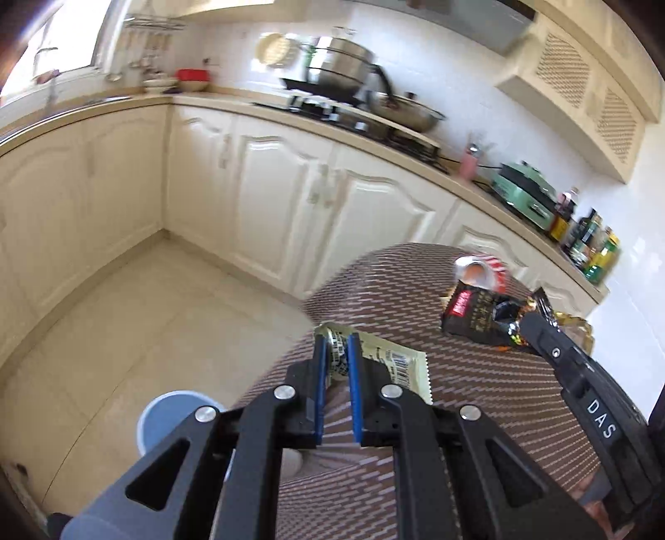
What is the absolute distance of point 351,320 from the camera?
0.24 meters

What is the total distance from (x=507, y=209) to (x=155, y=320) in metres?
1.41

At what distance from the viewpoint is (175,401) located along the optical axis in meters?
0.48

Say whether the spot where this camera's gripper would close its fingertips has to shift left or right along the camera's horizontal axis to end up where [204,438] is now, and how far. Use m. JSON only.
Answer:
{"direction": "left", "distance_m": 0.036}

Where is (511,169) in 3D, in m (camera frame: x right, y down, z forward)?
(0.707, -0.433, 0.776)

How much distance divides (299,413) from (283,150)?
0.86 m

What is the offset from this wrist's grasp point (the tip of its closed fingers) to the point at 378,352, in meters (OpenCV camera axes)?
(0.026, 0.010, 0.016)

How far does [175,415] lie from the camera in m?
0.50

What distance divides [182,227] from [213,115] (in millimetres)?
593

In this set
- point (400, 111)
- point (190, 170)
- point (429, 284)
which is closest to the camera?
point (429, 284)

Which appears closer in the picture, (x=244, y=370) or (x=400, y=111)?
(x=400, y=111)

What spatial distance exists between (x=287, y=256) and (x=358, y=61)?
86.8 centimetres

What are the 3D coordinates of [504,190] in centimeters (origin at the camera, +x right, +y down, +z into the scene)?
(65.7, -33.9, 79.3)

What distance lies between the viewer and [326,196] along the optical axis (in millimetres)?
817

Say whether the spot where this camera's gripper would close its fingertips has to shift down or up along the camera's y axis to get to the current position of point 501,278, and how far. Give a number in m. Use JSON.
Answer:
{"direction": "up", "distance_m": 0.033}

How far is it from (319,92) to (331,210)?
0.50 meters

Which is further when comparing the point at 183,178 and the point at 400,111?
the point at 183,178

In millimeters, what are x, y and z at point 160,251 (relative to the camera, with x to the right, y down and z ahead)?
(-926, -137, 1123)

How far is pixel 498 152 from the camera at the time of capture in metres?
0.96

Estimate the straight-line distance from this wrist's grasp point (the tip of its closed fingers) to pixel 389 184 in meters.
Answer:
0.70

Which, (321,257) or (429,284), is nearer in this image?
(429,284)

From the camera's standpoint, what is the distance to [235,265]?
1.12 meters

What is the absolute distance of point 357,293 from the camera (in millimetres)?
276

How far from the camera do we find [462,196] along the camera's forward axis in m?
0.68

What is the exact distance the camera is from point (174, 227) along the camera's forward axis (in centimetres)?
112.4

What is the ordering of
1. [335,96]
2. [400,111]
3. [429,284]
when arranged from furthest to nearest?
[335,96], [400,111], [429,284]

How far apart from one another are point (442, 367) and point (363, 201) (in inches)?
26.09
